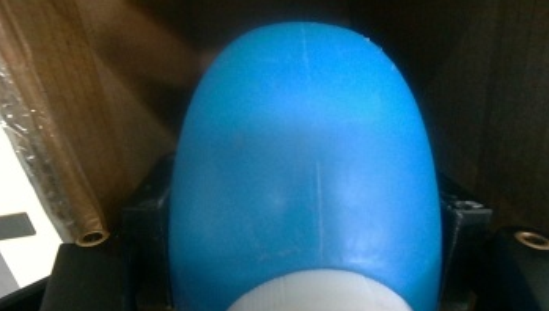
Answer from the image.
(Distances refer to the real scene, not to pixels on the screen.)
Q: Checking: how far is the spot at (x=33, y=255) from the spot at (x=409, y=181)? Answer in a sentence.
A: Measured point to point, the spot at (x=33, y=255) and the spot at (x=409, y=181) are 31.9 centimetres apart.
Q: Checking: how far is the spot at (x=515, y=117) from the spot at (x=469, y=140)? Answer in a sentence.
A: Measured point to point, the spot at (x=515, y=117) and the spot at (x=469, y=140) are 1.3 centimetres apart.
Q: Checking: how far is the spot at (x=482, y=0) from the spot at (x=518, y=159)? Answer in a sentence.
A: Measured point to point, the spot at (x=482, y=0) and the spot at (x=518, y=159) are 4.0 centimetres apart.
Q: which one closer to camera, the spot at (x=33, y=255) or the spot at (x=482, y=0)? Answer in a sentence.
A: When the spot at (x=33, y=255) and the spot at (x=482, y=0) are compared by distance to the camera, the closer is the spot at (x=482, y=0).
